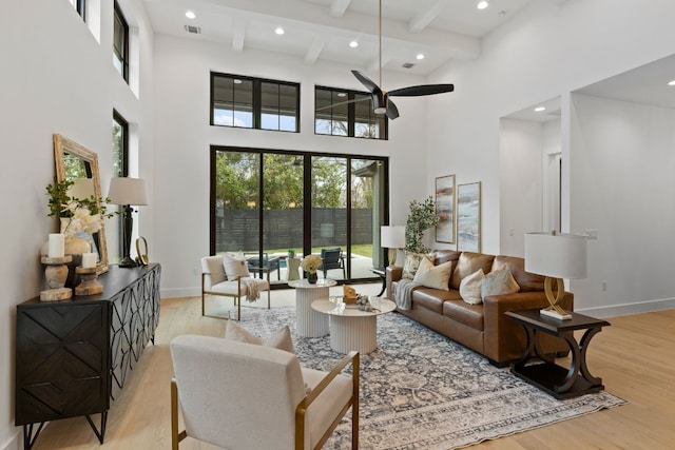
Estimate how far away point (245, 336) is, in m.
1.803
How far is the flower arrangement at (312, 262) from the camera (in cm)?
427.0
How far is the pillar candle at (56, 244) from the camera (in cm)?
224.4
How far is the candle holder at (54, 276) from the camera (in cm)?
221.5
